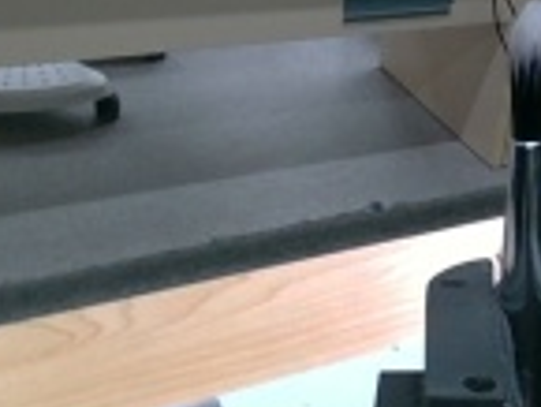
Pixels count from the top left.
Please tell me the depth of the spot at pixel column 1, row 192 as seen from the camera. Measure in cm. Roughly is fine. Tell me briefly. 161 centimetres from the camera.
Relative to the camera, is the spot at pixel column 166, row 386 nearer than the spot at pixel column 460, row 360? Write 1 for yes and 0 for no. 0
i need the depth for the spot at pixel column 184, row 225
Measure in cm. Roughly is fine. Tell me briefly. Roughly 151 centimetres from the viewpoint.
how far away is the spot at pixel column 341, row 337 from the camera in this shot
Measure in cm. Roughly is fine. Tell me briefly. Depth: 37 centimetres.
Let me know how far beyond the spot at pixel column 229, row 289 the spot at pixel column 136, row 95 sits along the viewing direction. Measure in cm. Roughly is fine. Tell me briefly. Estimated 156 centimetres.
